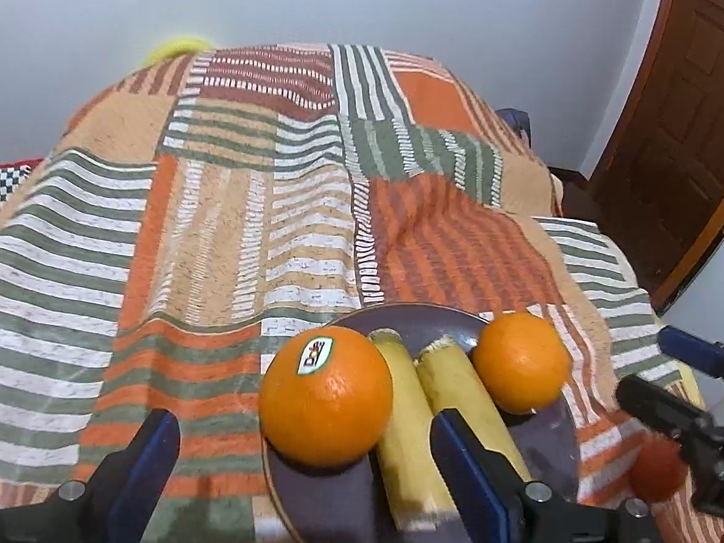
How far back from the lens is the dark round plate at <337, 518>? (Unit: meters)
0.164 m
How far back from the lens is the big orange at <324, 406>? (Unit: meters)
0.151 m
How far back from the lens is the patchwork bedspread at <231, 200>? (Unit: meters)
0.323 m
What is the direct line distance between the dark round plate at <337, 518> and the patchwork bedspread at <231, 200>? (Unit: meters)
0.267 m
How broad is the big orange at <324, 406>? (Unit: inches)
2.4 in
